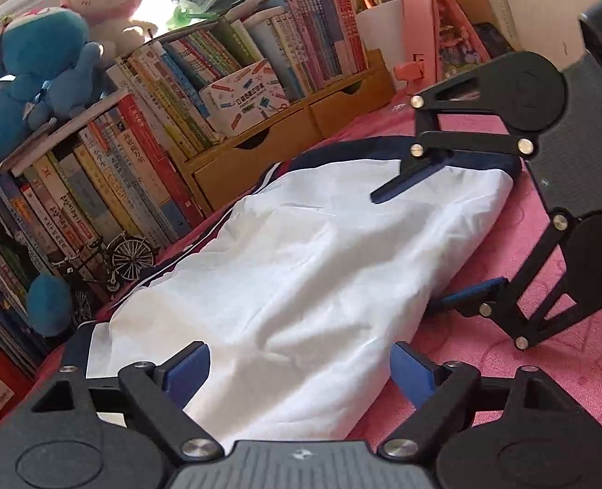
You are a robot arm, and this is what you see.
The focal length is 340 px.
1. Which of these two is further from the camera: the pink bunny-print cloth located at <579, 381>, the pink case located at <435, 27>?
the pink case
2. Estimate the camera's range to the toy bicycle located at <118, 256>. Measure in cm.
43 cm
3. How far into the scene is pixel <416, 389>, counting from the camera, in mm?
112 mm
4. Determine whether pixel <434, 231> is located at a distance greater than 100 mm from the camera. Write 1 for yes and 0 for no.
1
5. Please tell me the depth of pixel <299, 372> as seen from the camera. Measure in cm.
17 cm
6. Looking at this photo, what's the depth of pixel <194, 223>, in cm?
50 cm
